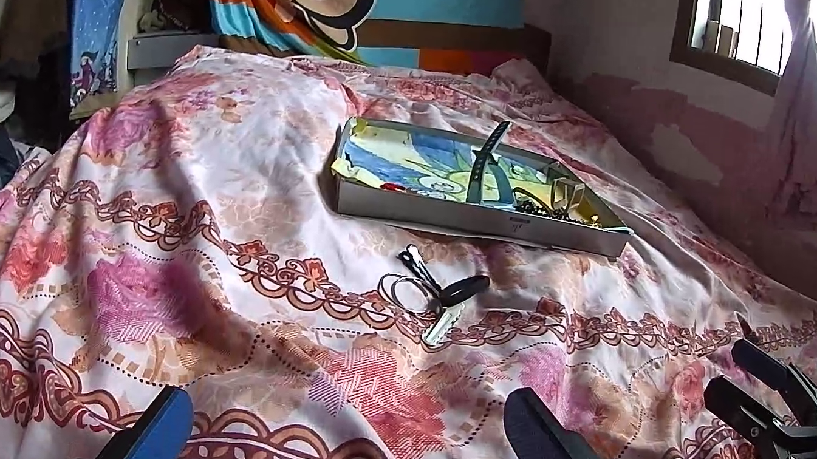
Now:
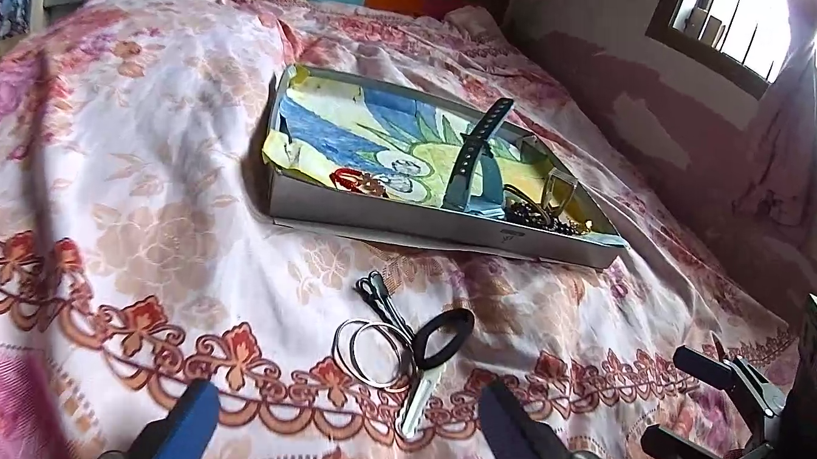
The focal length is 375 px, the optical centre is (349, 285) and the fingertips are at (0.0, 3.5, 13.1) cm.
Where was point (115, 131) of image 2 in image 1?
[226, 156]
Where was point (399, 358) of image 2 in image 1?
[429, 301]
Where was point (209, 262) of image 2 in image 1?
[296, 223]
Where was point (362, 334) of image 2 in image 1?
[401, 283]
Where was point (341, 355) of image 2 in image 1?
[384, 290]
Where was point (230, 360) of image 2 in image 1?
[307, 275]
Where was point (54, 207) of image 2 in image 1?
[193, 188]
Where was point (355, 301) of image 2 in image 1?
[396, 263]
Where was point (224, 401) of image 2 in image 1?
[300, 295]
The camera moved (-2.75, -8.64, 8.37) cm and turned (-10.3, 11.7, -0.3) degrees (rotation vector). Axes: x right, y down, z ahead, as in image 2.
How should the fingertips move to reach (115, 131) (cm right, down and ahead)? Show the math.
Match in image 1: (226, 156)
Lens distortion: too large to triangulate
Depth: about 21.8 cm
Right of the camera: about -17.1 cm
Down from the camera: about -11.3 cm
Offset = (right, down, depth) - fingertips = (-17.1, -11.3, 21.8) - (0.0, 3.5, 13.1) = (-17.1, -14.8, 8.7) cm
Between the fingers? no
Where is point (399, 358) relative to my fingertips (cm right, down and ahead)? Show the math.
Match in image 1: (429, 301)
Lens distortion: small
With the camera's turn undone = (429, 301) rotated by (10.3, -11.7, 0.3) degrees = (351, 234)
Parallax in y = 234 - 358 = -124 px
Pixels from centre = 234 - 285 = -51 px
Depth = (focal length * move down - pixels from centre * move ahead) / parallax = (375 * (-8.64) - (-51) * 8.37) / (-124) = (-3240 - (-426.87)) / (-124) = -2813.13 / (-124) = 22.7 cm
Right of the camera = (x - centre x) * depth / focal length = (399 - 349) * 22.7 / 375 = 3.0 cm
Down from the camera = (y - centre y) * depth / focal length = (358 - 285) * 22.7 / 375 = 4.4 cm
Offset = (right, down, depth) - fingertips = (3.0, 4.4, 22.7) - (0.0, 3.5, 13.1) = (3.0, 0.9, 9.6) cm
Between the fingers? no
